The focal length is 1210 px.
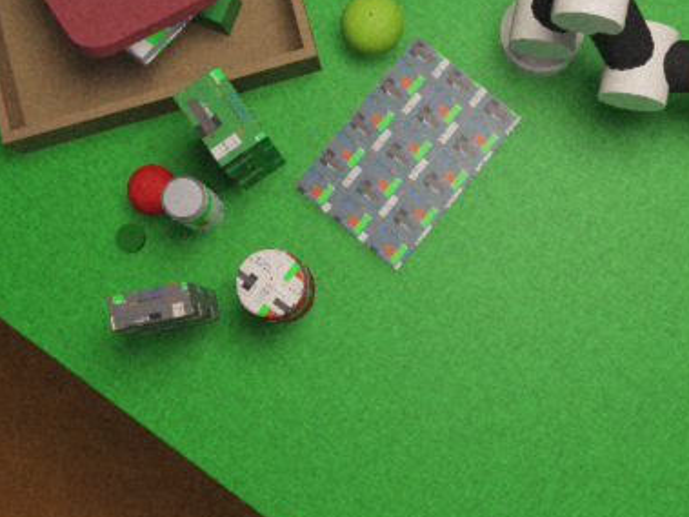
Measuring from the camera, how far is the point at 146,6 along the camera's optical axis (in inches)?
57.27

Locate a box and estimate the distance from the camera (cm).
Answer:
[162,308], 134.5 cm

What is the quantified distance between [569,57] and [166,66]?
510 millimetres

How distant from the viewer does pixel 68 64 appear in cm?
156.0

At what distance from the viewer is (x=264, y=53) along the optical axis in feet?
5.061

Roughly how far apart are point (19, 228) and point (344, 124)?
0.438 metres

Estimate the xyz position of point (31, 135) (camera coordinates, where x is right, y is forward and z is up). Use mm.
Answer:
(-383, 1481, 150)

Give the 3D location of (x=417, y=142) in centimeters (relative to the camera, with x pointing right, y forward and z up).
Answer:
(9.1, 151.0, 14.4)

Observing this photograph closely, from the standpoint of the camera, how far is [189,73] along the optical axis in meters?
1.547

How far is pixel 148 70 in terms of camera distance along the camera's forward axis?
155.2 cm

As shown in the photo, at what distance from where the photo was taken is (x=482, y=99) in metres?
1.509

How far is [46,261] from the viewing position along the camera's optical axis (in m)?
1.543

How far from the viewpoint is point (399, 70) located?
1.520 metres

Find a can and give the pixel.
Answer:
[191, 204]
